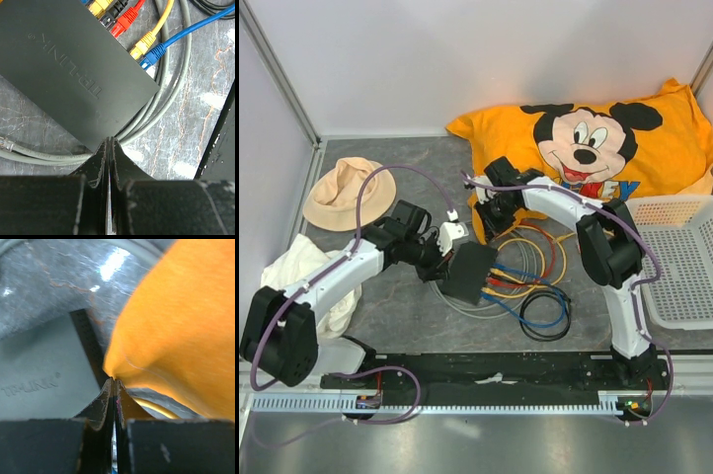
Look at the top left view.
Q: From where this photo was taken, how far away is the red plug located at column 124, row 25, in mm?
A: roughly 192 millimeters
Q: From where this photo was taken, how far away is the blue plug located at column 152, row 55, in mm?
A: roughly 203 millimeters
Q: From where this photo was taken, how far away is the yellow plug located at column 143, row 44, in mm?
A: roughly 199 millimeters
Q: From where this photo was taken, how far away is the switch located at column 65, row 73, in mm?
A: roughly 183 millimeters
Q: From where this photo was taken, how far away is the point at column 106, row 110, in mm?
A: roughly 198 millimeters
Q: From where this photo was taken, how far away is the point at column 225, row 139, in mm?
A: roughly 273 millimeters
